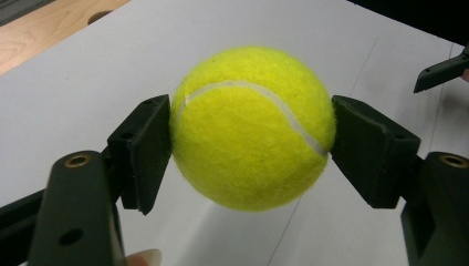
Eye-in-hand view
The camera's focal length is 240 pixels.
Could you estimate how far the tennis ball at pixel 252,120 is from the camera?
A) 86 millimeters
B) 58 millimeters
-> A)
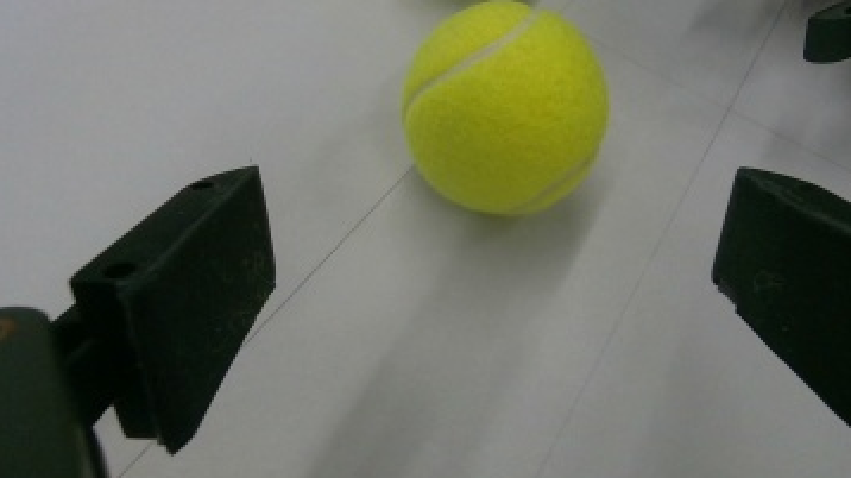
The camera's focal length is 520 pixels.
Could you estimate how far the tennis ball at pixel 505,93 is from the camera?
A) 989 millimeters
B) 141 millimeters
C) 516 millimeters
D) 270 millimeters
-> B)
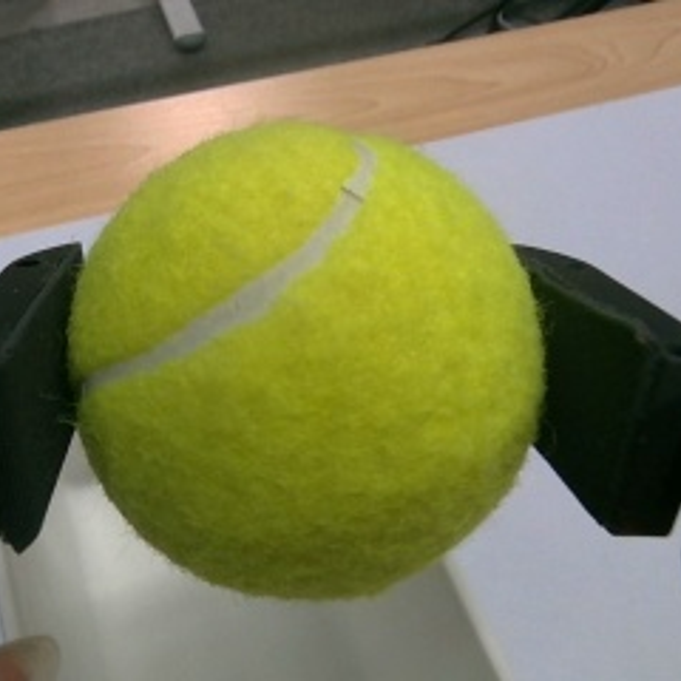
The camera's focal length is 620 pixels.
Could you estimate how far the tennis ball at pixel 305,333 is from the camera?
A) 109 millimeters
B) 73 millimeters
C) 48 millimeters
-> B)
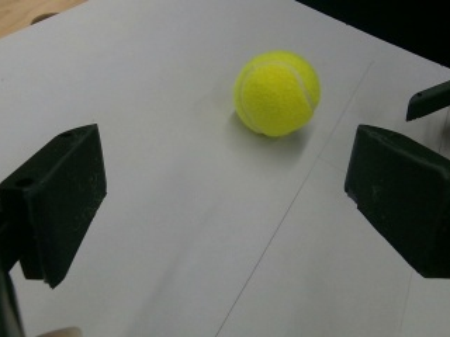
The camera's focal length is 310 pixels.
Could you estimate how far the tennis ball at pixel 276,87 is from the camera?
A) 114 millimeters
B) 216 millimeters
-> B)
